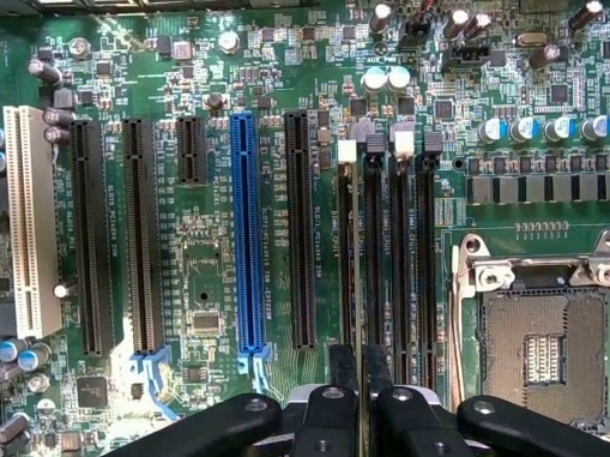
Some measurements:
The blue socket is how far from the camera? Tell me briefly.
180 millimeters, roughly.
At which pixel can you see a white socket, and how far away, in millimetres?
(x=31, y=222), 173 millimeters
